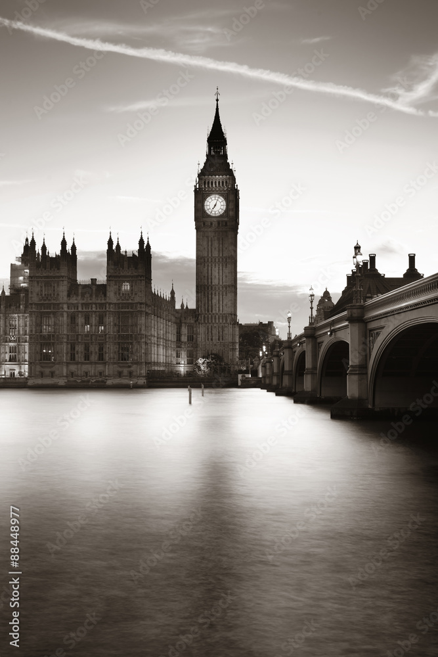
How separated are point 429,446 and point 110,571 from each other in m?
17.0

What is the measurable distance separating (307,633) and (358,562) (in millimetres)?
2561

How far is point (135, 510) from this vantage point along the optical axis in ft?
41.5

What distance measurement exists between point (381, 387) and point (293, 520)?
2465cm

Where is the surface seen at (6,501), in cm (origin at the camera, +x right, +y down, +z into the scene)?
(-411, 336, 1352)

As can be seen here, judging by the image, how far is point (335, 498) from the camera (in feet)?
45.4

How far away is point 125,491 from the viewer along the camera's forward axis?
575 inches

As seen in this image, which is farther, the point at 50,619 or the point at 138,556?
the point at 138,556

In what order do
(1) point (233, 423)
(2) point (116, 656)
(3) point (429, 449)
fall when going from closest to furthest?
1. (2) point (116, 656)
2. (3) point (429, 449)
3. (1) point (233, 423)

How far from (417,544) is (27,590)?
5.49 m

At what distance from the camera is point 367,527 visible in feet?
36.8

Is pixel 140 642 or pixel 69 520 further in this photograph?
pixel 69 520

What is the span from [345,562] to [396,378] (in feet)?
90.3

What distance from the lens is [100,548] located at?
388 inches

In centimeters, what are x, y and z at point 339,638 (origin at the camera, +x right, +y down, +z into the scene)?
(114, 294, 662)

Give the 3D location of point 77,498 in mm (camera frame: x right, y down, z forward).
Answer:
(-2802, 3369, 13836)

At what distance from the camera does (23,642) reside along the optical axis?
652 cm

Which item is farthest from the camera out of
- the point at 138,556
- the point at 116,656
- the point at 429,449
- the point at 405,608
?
the point at 429,449

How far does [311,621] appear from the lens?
7055 mm

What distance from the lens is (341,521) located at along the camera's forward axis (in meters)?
11.7

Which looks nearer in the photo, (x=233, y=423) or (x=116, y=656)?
(x=116, y=656)

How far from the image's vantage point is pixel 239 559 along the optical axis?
367 inches

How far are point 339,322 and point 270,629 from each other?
117 feet
